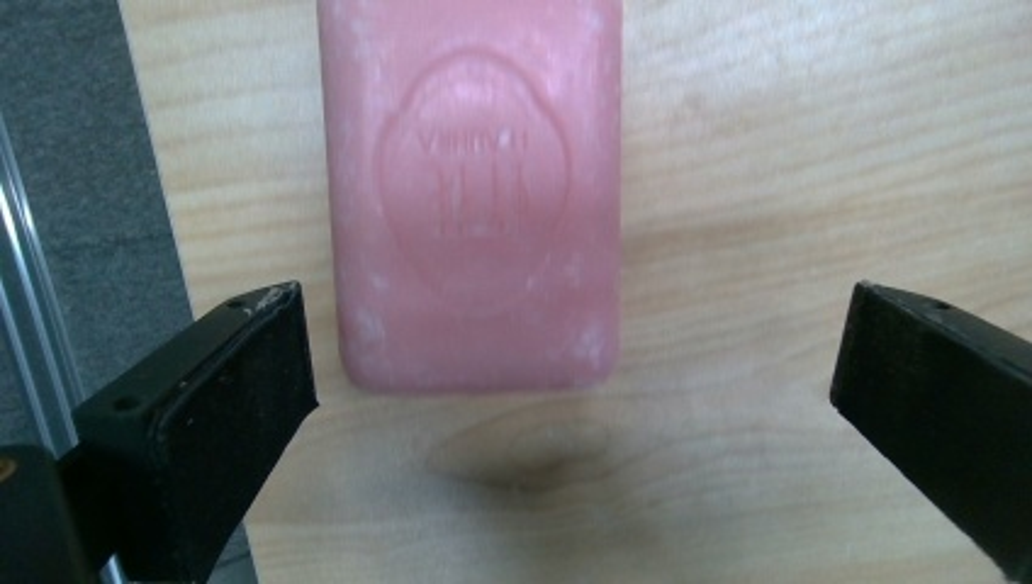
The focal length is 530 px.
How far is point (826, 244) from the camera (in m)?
0.12
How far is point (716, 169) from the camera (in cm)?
12.0
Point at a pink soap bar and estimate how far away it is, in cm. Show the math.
Location: (473, 198)
Edge pixels: (329, 195), (619, 195)
Size in the image = 619 - 329 = 290 px
Physical size ~ 5.2 cm
Distance from the camera = focal length * physical size / size in the image = 530 * 5.2 / 290 = 9.5 cm
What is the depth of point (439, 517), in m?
0.13
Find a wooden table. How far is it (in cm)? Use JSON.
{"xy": [782, 159], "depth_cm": 12.0}
